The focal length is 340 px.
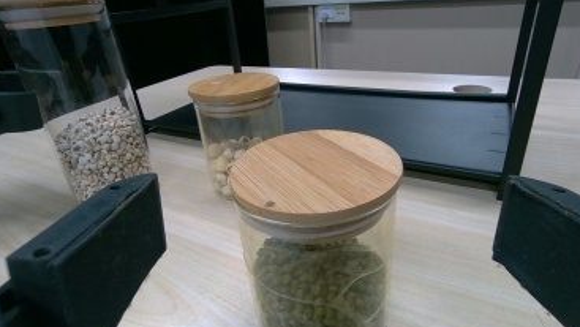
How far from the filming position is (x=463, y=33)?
172.3cm

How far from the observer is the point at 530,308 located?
0.613 feet

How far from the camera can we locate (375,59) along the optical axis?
79.23 inches

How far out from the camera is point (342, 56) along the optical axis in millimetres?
2113

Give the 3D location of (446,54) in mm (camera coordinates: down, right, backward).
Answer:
(-581, 833, -1805)

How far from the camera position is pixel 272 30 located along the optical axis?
2.259m

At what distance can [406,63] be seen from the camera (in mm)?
1932

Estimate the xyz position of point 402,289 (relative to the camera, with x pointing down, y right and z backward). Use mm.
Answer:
(75, 67, -204)

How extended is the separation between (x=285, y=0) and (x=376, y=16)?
1.866ft

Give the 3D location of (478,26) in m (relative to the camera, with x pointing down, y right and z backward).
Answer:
(-0.683, 0.933, -1.676)

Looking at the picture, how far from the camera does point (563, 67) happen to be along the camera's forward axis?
1548 mm

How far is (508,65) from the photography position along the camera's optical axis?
1675 millimetres

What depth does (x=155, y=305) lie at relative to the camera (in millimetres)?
204
